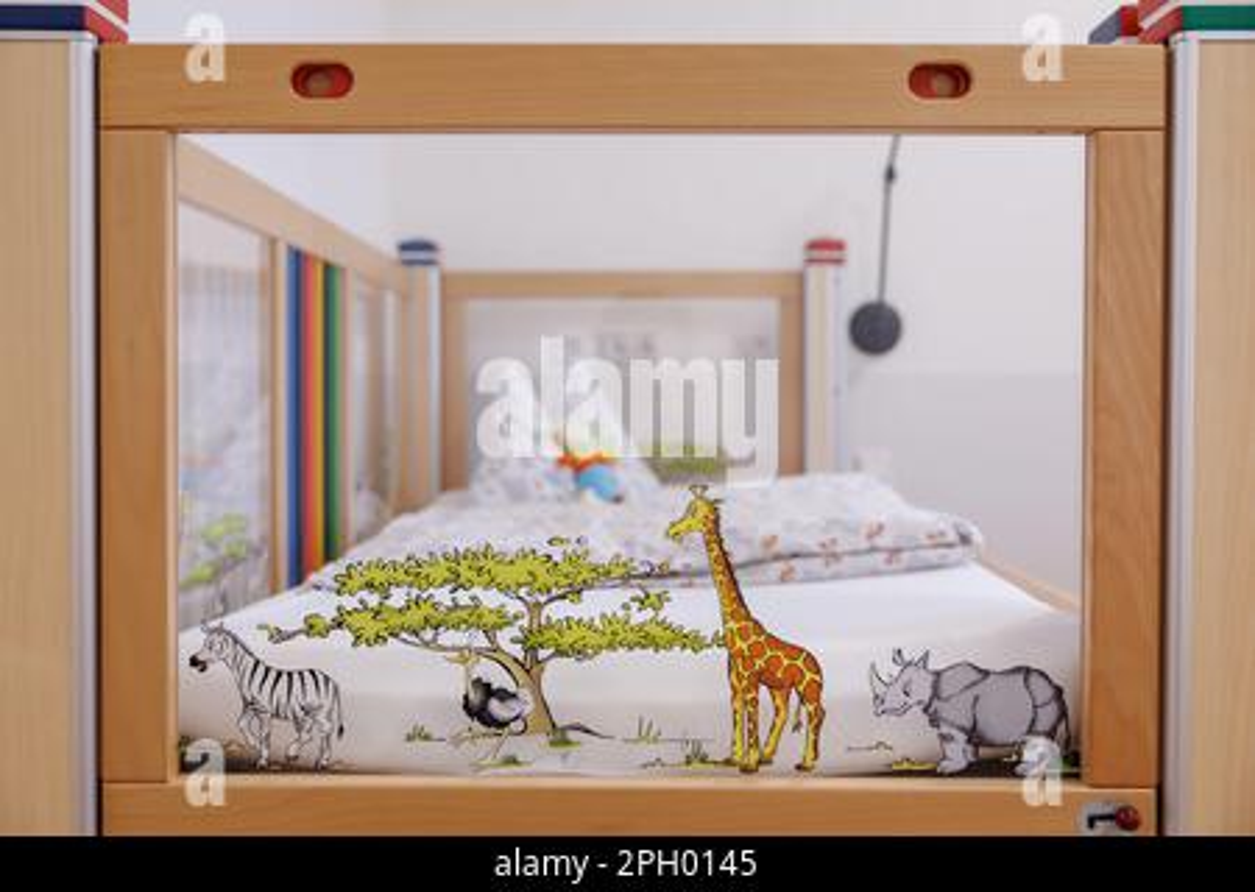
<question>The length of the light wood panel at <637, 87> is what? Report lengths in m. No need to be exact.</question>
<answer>The length of the light wood panel at <637, 87> is about 0.9 m.</answer>
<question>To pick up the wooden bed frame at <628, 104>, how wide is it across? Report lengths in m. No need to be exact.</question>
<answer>The wooden bed frame at <628, 104> is approximately 0.9 m in width.</answer>
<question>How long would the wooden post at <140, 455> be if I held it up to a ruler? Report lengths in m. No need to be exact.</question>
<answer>The longest side of the wooden post at <140, 455> is approximately 0.6 m.</answer>
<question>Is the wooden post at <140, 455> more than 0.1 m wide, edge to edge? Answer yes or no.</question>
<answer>No</answer>
